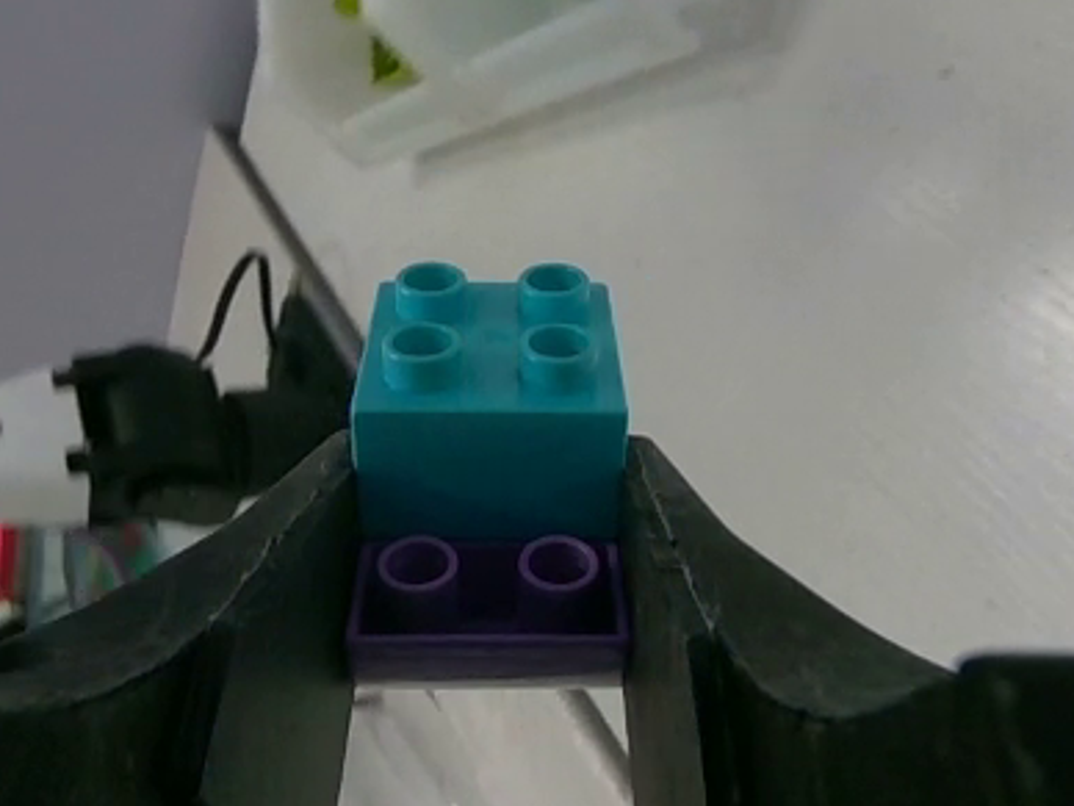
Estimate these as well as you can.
How wide should I open the fingers to get around the turquoise brick located at (491, 408)? Around 3.0cm, I'd say.
How far is the purple lego located at (447, 613) from the turquoise brick located at (491, 408)? Around 2.3cm, point to point.
